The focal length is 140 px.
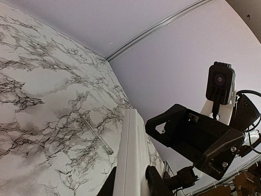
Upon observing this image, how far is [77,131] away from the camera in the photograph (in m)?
0.286

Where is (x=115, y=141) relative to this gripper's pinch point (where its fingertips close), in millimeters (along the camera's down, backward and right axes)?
(70, -315, -54)

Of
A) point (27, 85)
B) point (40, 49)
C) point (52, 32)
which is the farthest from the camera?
point (52, 32)

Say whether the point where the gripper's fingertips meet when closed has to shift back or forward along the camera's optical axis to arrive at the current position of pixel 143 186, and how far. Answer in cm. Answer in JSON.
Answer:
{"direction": "back", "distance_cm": 2.9}

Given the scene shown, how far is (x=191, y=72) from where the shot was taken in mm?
719

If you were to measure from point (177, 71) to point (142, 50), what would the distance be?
0.823ft

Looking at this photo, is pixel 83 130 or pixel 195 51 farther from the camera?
pixel 195 51

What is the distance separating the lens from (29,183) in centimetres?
12.9

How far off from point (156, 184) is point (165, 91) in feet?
2.371

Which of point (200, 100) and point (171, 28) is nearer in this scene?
point (200, 100)

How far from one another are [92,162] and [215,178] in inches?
9.39

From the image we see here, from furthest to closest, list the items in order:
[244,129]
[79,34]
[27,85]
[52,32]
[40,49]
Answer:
[79,34], [52,32], [40,49], [27,85], [244,129]

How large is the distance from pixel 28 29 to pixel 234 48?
988 mm

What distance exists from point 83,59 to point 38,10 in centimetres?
26.9

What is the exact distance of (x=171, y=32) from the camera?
764 millimetres

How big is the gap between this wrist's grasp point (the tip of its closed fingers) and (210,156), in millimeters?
68

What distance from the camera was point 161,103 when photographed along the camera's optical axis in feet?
2.508

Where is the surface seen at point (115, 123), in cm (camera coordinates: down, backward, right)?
(7.8, -47.6, -6.0)

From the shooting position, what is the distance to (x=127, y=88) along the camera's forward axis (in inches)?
32.72

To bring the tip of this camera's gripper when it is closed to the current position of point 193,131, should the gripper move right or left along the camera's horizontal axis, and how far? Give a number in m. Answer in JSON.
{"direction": "right", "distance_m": 0.088}

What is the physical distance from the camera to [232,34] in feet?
2.100

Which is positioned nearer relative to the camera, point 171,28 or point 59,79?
point 59,79

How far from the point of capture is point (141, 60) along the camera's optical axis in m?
0.814

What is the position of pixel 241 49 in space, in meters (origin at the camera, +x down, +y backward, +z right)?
(-0.310, -0.620, 0.663)

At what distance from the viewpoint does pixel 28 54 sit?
24.6 cm

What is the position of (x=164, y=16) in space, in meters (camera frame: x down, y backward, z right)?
(-0.524, -0.737, 0.197)

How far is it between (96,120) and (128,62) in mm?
553
